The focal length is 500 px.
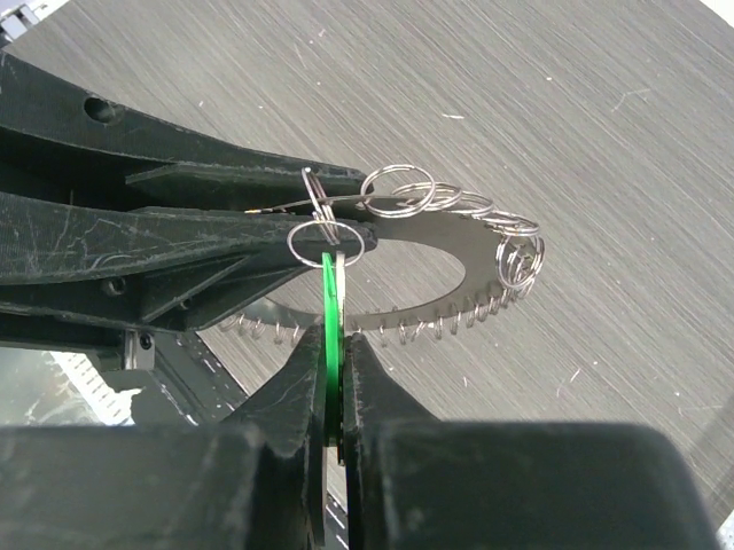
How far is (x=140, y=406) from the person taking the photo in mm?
497

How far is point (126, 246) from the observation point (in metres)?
0.125

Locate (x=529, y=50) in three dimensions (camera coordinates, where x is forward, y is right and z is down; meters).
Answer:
(0.596, 0.192, -0.266)

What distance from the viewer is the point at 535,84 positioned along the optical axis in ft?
1.927

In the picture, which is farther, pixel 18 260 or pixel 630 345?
pixel 630 345

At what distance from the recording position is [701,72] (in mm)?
595

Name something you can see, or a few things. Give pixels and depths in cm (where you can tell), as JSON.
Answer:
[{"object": "keys", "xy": [463, 292]}, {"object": "green-headed key", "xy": [328, 300], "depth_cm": 11.2}]

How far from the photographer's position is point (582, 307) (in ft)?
1.756

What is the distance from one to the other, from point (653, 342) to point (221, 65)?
573 millimetres

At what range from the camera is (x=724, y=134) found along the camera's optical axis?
58.0 cm

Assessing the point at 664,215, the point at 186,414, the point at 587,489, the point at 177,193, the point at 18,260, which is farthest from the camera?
the point at 664,215

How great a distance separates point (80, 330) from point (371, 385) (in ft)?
0.359

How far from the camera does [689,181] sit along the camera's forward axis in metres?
0.567

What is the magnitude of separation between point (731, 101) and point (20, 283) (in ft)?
2.369

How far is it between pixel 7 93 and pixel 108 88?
537 millimetres

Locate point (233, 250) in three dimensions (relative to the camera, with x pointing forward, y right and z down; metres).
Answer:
(0.141, -0.038, -0.007)

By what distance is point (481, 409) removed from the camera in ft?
1.675

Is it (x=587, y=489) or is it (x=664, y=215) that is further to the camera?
(x=664, y=215)
